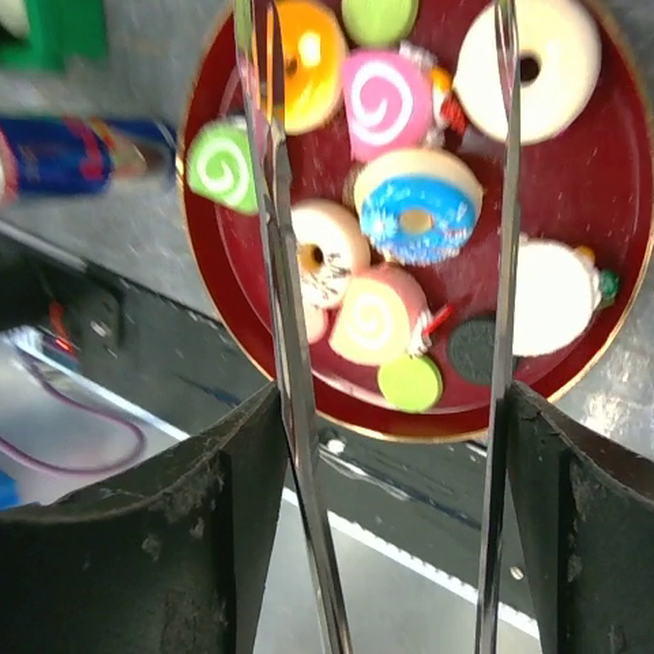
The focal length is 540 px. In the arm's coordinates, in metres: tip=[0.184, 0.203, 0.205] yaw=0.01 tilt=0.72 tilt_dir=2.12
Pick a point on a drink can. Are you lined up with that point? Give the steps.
Drink can: pixel (25, 157)
Where the gripper would land if it went straight down: (510, 288)
Error right in the image ≈ -0.246 m
Error up in the image ≈ 0.068 m
Image right, in the arm's axes = (cos(yaw), sin(yaw)) = (cos(0.01), sin(0.01)) = (1.000, 0.010)
Image up, in the arm's axes = (-sin(yaw), cos(yaw)) = (-0.010, 1.000)
Move = error right × image right + error up × image up = -0.246 × (1.000, 0.010) + 0.068 × (-0.010, 1.000) = (-0.247, 0.066) m
Target = tip + move = (0.184, 0.203) + (-0.247, 0.066) = (-0.063, 0.269) m
Length of the move = √((-0.247)² + 0.066²) = 0.256 m
Lined up (within 0.02 m)? 0.256 ≥ 0.02, so no
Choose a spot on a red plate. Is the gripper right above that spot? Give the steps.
Red plate: pixel (590, 180)
Where the gripper would land if it went straight down: (510, 288)
Error right in the image ≈ 0.033 m
Error up in the image ≈ 0.054 m
Image right, in the arm's axes = (cos(yaw), sin(yaw)) = (cos(0.01), sin(0.01)) = (1.000, 0.010)
Image up, in the arm's axes = (-sin(yaw), cos(yaw)) = (-0.010, 1.000)
Move = error right × image right + error up × image up = 0.033 × (1.000, 0.010) + 0.054 × (-0.010, 1.000) = (0.032, 0.054) m
Target = tip + move = (0.184, 0.203) + (0.032, 0.054) = (0.216, 0.257) m
Length of the move = √(0.032² + 0.054²) = 0.063 m
Lined up (within 0.02 m)? 0.063 ≥ 0.02, so no
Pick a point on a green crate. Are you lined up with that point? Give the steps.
Green crate: pixel (67, 27)
Where the gripper would land if it went straight down: (510, 288)
Error right in the image ≈ -0.309 m
Error up in the image ≈ 0.155 m
Image right, in the arm's axes = (cos(yaw), sin(yaw)) = (cos(0.01), sin(0.01)) = (1.000, 0.010)
Image up, in the arm's axes = (-sin(yaw), cos(yaw)) = (-0.010, 1.000)
Move = error right × image right + error up × image up = -0.309 × (1.000, 0.010) + 0.155 × (-0.010, 1.000) = (-0.311, 0.152) m
Target = tip + move = (0.184, 0.203) + (-0.311, 0.152) = (-0.127, 0.355) m
Length of the move = √((-0.311)² + 0.152²) = 0.346 m
Lined up (within 0.02 m)? 0.346 ≥ 0.02, so no
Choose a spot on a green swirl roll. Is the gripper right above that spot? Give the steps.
Green swirl roll: pixel (218, 157)
Where the gripper would land if it went straight down: (510, 288)
Error right in the image ≈ -0.187 m
Error up in the image ≈ 0.069 m
Image right, in the arm's axes = (cos(yaw), sin(yaw)) = (cos(0.01), sin(0.01)) = (1.000, 0.010)
Image up, in the arm's axes = (-sin(yaw), cos(yaw)) = (-0.010, 1.000)
Move = error right × image right + error up × image up = -0.187 × (1.000, 0.010) + 0.069 × (-0.010, 1.000) = (-0.188, 0.067) m
Target = tip + move = (0.184, 0.203) + (-0.188, 0.067) = (-0.004, 0.270) m
Length of the move = √((-0.188)² + 0.067²) = 0.200 m
Lined up (within 0.02 m)? 0.200 ≥ 0.02, so no
